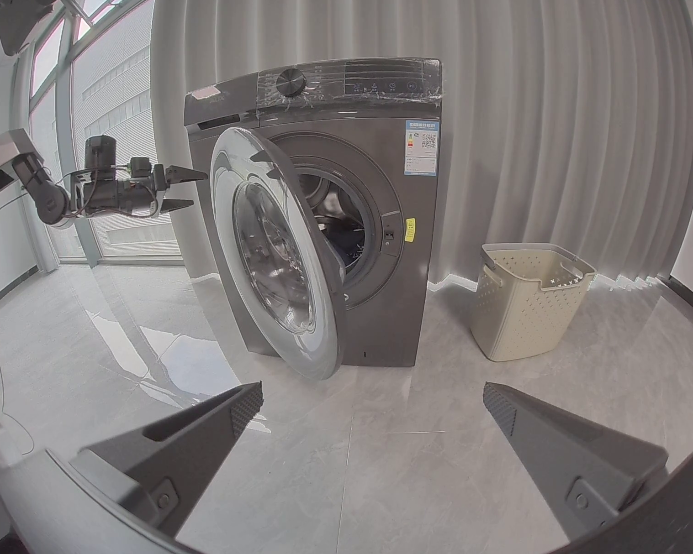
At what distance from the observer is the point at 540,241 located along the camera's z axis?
3.159 ft

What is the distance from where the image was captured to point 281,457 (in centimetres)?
51.4

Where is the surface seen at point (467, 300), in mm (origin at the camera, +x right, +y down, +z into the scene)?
(564, 116, 1026)

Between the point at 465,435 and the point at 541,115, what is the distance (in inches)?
48.39

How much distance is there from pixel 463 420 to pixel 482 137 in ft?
3.51

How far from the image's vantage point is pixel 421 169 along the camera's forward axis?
0.43 m

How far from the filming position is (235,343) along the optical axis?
882 millimetres

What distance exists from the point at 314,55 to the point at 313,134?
0.65 meters

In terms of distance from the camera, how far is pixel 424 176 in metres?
0.44

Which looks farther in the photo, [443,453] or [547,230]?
[547,230]

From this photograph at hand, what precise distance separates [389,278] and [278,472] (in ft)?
1.84

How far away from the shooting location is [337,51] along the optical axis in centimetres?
70.2

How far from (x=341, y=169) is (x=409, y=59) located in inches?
10.24

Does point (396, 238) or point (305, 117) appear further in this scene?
point (396, 238)

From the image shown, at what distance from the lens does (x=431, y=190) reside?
45.3 cm

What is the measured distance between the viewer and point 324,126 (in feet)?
1.38

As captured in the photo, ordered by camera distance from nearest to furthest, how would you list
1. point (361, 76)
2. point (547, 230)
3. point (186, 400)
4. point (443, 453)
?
point (361, 76)
point (443, 453)
point (186, 400)
point (547, 230)

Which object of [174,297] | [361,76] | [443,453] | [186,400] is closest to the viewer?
[361,76]

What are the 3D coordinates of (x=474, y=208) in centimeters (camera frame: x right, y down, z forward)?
(59.2, -31.6, 97.9)

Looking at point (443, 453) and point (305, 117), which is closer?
point (305, 117)

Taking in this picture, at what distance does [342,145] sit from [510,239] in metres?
0.99

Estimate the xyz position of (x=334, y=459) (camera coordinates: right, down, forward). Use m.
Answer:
(-0.037, 0.454, 0.508)

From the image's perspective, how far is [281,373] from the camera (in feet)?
2.48
